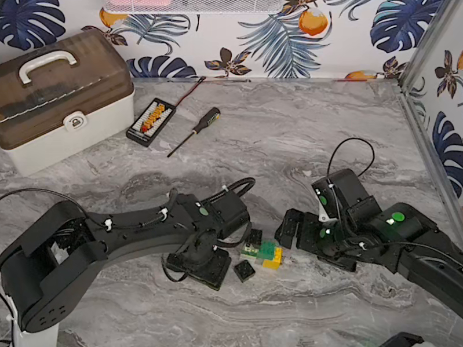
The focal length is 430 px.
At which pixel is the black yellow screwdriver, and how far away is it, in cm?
(214, 114), 112.2 cm
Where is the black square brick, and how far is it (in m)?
(244, 270), 0.873 m
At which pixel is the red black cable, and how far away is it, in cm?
(200, 80), 123.6 cm
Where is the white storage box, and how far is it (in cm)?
(52, 103), 90.3 cm
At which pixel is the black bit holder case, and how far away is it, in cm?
(150, 123), 110.9 cm
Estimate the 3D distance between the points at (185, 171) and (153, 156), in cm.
8.8
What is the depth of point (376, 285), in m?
0.873
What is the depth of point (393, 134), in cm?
111.9
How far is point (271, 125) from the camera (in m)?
1.137
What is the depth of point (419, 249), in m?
0.531
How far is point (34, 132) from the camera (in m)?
0.926
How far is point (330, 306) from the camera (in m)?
0.853
